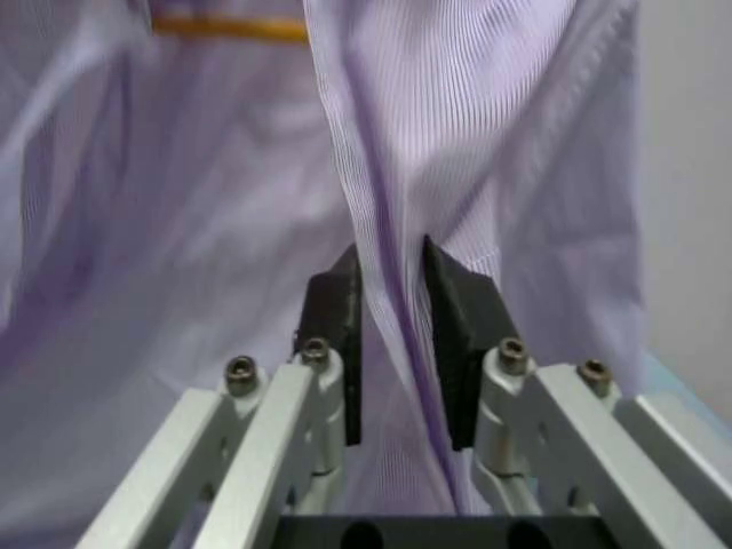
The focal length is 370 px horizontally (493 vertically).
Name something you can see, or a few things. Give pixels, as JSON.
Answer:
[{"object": "shirt", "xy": [389, 287]}]

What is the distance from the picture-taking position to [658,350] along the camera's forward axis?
51.3 centimetres
